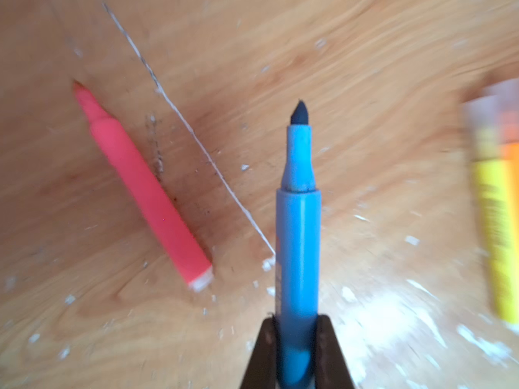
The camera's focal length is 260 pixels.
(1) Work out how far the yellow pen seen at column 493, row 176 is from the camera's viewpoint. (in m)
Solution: 0.156
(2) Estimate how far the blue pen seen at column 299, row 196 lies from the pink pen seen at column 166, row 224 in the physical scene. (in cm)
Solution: 9.6
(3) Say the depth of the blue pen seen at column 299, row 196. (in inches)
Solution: 3.1
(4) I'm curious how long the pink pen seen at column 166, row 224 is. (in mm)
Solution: 133
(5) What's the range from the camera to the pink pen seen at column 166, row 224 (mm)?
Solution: 141
